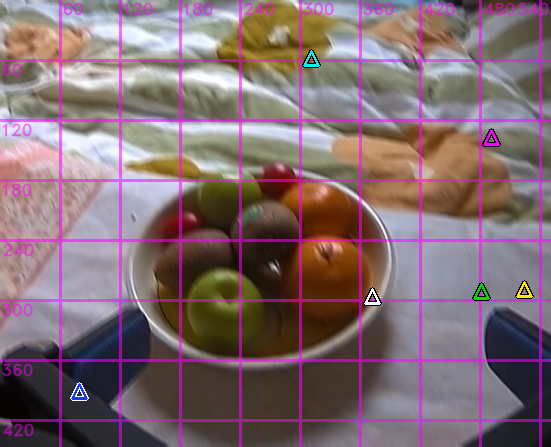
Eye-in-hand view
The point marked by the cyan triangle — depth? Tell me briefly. 0.970 meters from the camera.
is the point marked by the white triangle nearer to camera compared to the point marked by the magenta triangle Yes.
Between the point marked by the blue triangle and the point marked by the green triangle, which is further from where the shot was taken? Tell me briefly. The point marked by the green triangle is farther.
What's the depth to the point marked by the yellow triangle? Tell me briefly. Maybe 0.389 meters.
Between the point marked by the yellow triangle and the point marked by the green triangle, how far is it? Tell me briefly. I get 0.038 meters.
